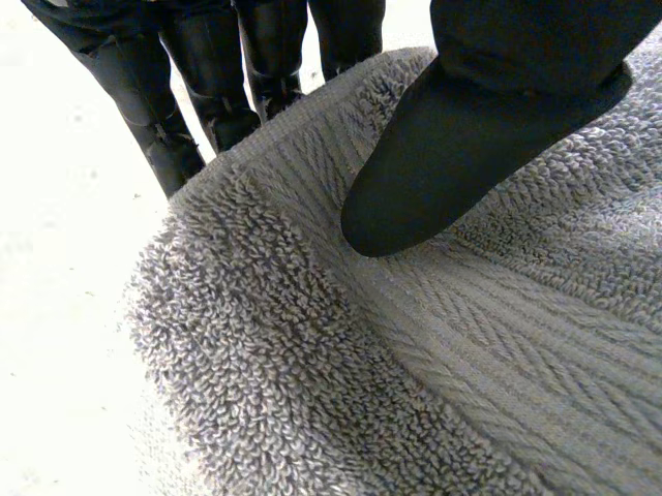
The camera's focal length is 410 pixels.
If I'm looking through this camera, how far away is the spot at pixel (66, 70) in cm? Roughly is fine. Leave out the unit.
Answer: 47
Checking: how far is the spot at pixel (46, 38) from my camera right now in cm? Roughly is fine. Leave out the unit.
Answer: 46
Say how far the spot at pixel (79, 284) is from the spot at pixel (41, 377). I need it in cm. Roughly is fine. Leave out the unit.
Answer: 11
What depth would a depth sensor at the camera report for the spot at pixel (27, 443) in cm? Roughly is fine. Leave out the unit.
Answer: 43
How far is the spot at pixel (66, 70) away from the spot at pixel (46, 38) in cm? Roughly is fine. Leave out the unit.
Answer: 4
